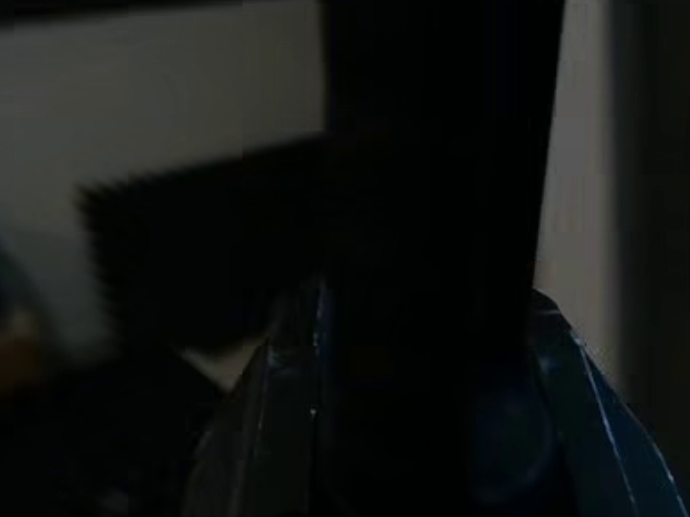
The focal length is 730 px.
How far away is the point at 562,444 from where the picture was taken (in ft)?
0.225

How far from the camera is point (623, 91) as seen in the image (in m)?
0.887

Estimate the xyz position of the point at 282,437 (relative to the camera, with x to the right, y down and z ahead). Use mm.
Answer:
(-6, 17, 69)

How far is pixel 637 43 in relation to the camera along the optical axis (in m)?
0.869

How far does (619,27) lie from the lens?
85.6cm

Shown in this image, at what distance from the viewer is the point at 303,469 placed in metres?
0.067

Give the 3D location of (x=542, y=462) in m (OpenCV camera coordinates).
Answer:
(0.018, 0.019, 0.067)

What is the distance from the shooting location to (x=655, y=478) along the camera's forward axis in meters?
0.068

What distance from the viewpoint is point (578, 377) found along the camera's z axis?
76mm

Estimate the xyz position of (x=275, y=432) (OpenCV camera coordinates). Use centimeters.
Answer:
(-0.7, 1.6, 7.0)

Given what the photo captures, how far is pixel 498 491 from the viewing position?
0.066 meters

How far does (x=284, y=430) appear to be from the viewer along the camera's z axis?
70 mm
